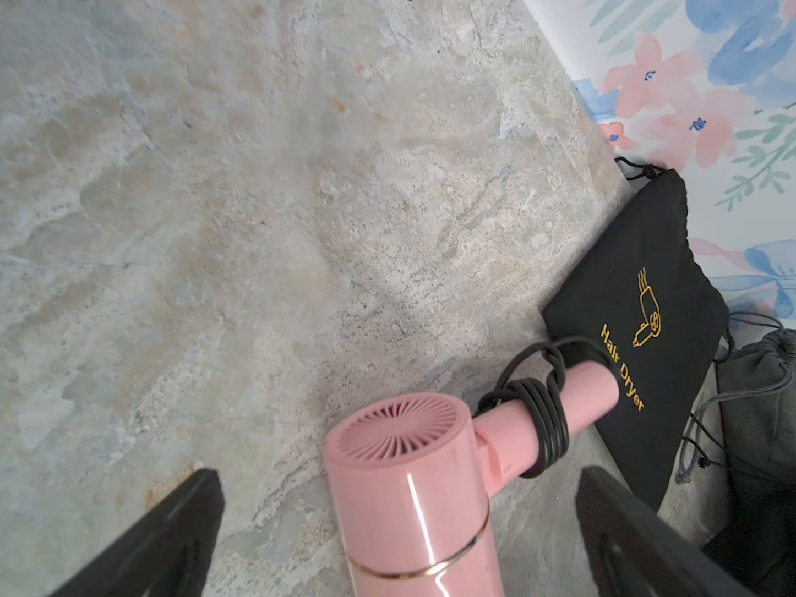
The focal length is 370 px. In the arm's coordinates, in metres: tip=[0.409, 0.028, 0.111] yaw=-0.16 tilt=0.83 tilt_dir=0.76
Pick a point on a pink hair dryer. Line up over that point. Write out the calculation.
Pink hair dryer: at (417, 463)
Spot straight below the gripper: (289, 416)
Error right in the picture ≈ 0.028 m
Error up in the picture ≈ -0.009 m
Picture right, in the arm's axes = (cos(yaw), sin(yaw)) = (cos(-0.16), sin(-0.16)) = (0.987, -0.159)
Picture up, in the arm's axes = (-sin(yaw), cos(yaw)) = (0.159, 0.987)
Move = error right × picture right + error up × picture up = 0.028 × (0.987, -0.159) + (-0.009) × (0.159, 0.987) = (0.026, -0.013) m
Target = tip + move = (0.409, 0.028) + (0.026, -0.013) = (0.435, 0.015) m
Length of the move = √(0.026² + (-0.013)²) = 0.029 m
Lined up to begin with (within 0.02 m)? 0.029 ≥ 0.02, so no
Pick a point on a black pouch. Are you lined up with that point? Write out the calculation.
Black pouch: at (637, 297)
Spot straight below the gripper: (289, 416)
Error right in the picture ≈ 0.325 m
Error up in the picture ≈ 0.067 m
Picture right, in the arm's axes = (cos(yaw), sin(yaw)) = (cos(-0.16), sin(-0.16)) = (0.987, -0.159)
Picture up, in the arm's axes = (-sin(yaw), cos(yaw)) = (0.159, 0.987)
Move = error right × picture right + error up × picture up = 0.325 × (0.987, -0.159) + 0.067 × (0.159, 0.987) = (0.331, 0.014) m
Target = tip + move = (0.409, 0.028) + (0.331, 0.014) = (0.740, 0.042) m
Length of the move = √(0.331² + 0.014²) = 0.331 m
Lined up (within 0.02 m)? 0.331 ≥ 0.02, so no
